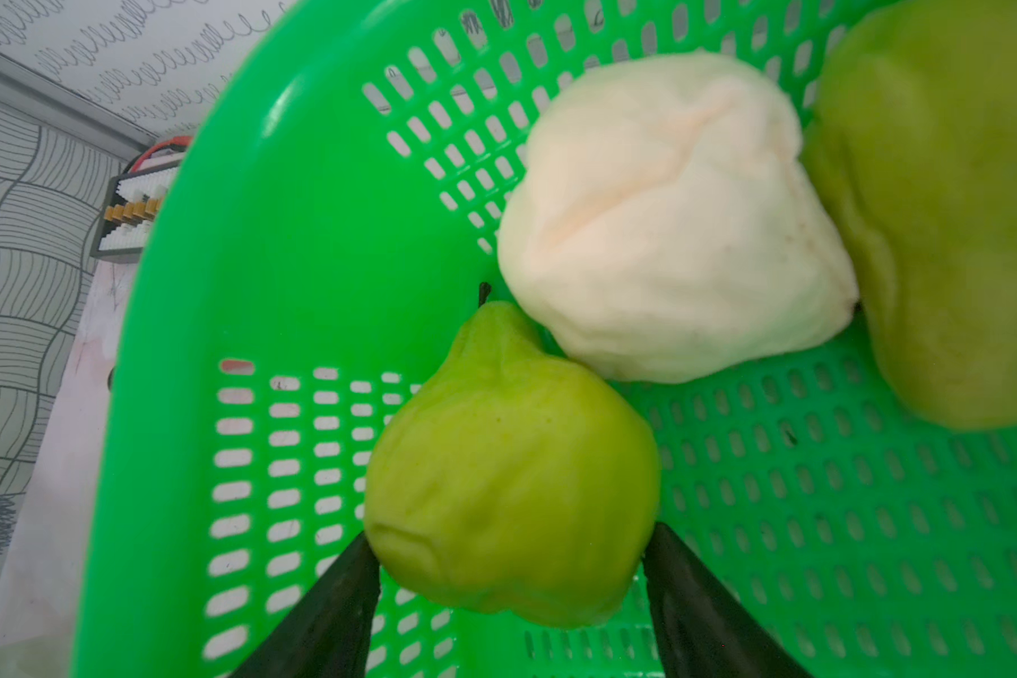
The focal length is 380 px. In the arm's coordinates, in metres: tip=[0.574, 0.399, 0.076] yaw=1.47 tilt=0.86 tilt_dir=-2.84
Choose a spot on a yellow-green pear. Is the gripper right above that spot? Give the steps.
Yellow-green pear: at (511, 487)
Going straight down, the gripper lands at: (510, 548)
Gap right in the picture: about 0.012 m
Gap up in the picture: about 0.015 m
Picture right, in the arm's axes = (cos(yaw), sin(yaw)) = (cos(1.47), sin(1.47)) = (0.101, 0.995)
Picture up, in the arm's axes = (-sin(yaw), cos(yaw)) = (-0.995, 0.101)
Move = gap right * picture right + gap up * picture up = 0.012 * (0.101, 0.995) + 0.015 * (-0.995, 0.101) = (-0.014, 0.013) m
New position = tip + move = (0.574, 0.399) + (-0.014, 0.013) = (0.560, 0.412) m
Length of the move = sqrt((-0.014)^2 + 0.013^2) = 0.019 m
Lined up (within 0.02 m)? 0.019 < 0.02, so yes
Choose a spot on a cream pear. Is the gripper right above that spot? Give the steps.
Cream pear: at (669, 223)
Going straight down, the gripper lands at: (510, 548)
Gap right in the picture: about 0.044 m
Gap up in the picture: about 0.060 m
Picture right, in the arm's axes = (cos(yaw), sin(yaw)) = (cos(1.47), sin(1.47)) = (0.101, 0.995)
Picture up, in the arm's axes = (-sin(yaw), cos(yaw)) = (-0.995, 0.101)
Move = gap right * picture right + gap up * picture up = 0.044 * (0.101, 0.995) + 0.060 * (-0.995, 0.101) = (-0.055, 0.050) m
New position = tip + move = (0.574, 0.399) + (-0.055, 0.050) = (0.519, 0.449) m
Length of the move = sqrt((-0.055)^2 + 0.050^2) = 0.074 m
Lined up (within 0.02 m)? 0.074 >= 0.02, so no
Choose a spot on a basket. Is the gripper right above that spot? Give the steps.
Basket: at (264, 293)
Going straight down, the gripper lands at: (510, 548)
Gap right in the picture: about -0.059 m
Gap up in the picture: about 0.060 m
Picture right, in the arm's axes = (cos(yaw), sin(yaw)) = (cos(1.47), sin(1.47)) = (0.101, 0.995)
Picture up, in the arm's axes = (-sin(yaw), cos(yaw)) = (-0.995, 0.101)
Move = gap right * picture right + gap up * picture up = -0.059 * (0.101, 0.995) + 0.060 * (-0.995, 0.101) = (-0.066, -0.053) m
New position = tip + move = (0.574, 0.399) + (-0.066, -0.053) = (0.508, 0.346) m
Length of the move = sqrt((-0.066)^2 + (-0.053)^2) = 0.085 m
Lined up (within 0.02 m)? 0.085 >= 0.02, so no
